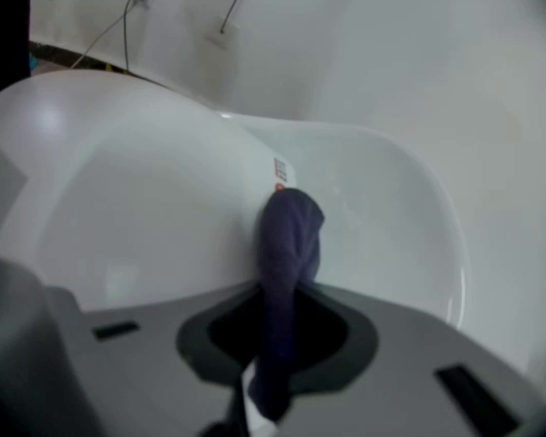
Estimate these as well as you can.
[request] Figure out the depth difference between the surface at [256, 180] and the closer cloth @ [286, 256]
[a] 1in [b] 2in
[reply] [b] 2in
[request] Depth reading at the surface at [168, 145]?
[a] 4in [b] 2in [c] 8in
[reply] [a] 4in
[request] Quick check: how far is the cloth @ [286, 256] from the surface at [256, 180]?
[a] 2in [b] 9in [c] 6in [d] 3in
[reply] [d] 3in
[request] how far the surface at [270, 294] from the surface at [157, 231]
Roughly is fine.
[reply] 3in.
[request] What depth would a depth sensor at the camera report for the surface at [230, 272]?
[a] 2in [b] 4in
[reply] [b] 4in
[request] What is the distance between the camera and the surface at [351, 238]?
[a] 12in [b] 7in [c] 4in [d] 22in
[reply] [b] 7in
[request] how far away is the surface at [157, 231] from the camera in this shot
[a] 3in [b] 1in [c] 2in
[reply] [a] 3in
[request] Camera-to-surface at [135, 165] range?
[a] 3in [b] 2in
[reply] [a] 3in
